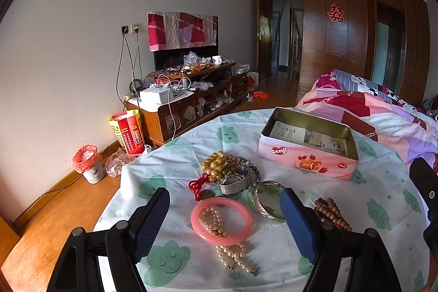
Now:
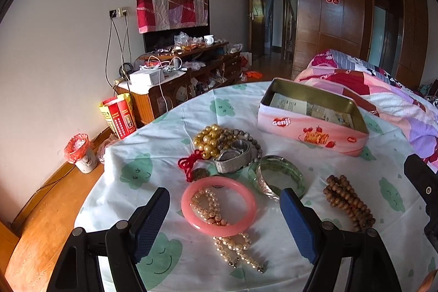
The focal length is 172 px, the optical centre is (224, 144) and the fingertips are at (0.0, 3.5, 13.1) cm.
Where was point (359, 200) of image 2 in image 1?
[343, 220]
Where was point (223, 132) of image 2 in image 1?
[228, 158]
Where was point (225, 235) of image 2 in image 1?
[226, 244]
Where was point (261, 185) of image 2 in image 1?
[257, 206]
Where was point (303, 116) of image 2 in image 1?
[299, 146]
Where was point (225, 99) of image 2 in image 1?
[230, 126]
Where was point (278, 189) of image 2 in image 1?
[271, 209]
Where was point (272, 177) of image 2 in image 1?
[267, 199]
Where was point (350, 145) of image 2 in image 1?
[341, 170]
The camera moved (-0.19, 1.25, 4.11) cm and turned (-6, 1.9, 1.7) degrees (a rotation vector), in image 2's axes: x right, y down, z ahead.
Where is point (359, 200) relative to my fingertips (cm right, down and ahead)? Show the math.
In image 1: (343, 220)
Lens distortion: too large to triangulate
Depth ≈ 14.2 cm
Right of the camera ≈ 15.5 cm
Down from the camera ≈ 6.5 cm
Offset = (right, down, depth) - fingertips = (15.5, 6.5, 14.2) - (0.0, 3.5, 13.1) = (15.5, 3.0, 1.1) cm
Between the fingers? no
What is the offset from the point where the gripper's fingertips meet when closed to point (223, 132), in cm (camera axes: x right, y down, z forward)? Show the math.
In image 1: (228, 158)
Lens distortion: small
Without the rotation = (228, 158) rotated by (6, -1.9, -1.7) degrees = (222, 140)
Shift in y = 140 - 132 = 8 px, too small to triangulate
Depth ≈ 26.5 cm
Right of the camera = (x - centre x) × depth / focal length = (223 - 224) × 26.5 / 172 = -0.2 cm
Down from the camera = (y - centre y) × depth / focal length = (132 - 144) × 26.5 / 172 = -1.8 cm
Offset = (right, down, depth) - fingertips = (-0.2, -1.8, 26.5) - (0.0, 3.5, 13.1) = (-0.2, -5.3, 13.4) cm
Between the fingers? no
